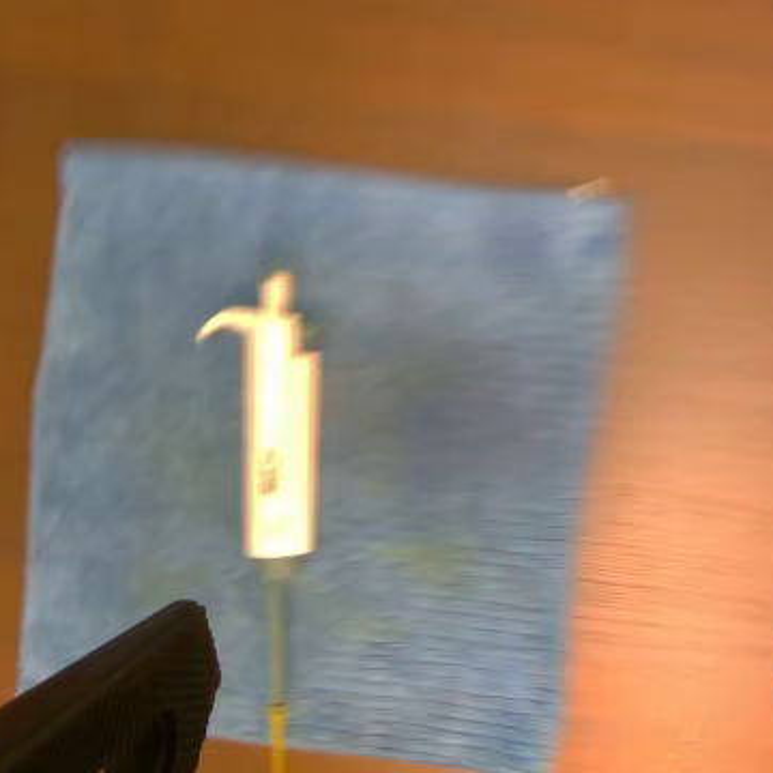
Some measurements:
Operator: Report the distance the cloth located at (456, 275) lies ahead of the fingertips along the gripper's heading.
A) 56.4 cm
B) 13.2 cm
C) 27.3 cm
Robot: C
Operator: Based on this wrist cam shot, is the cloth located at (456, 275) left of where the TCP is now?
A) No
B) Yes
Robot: B
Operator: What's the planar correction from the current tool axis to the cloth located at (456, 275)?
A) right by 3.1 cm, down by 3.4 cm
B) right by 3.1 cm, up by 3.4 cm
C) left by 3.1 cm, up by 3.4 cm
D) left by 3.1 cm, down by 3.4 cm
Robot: D
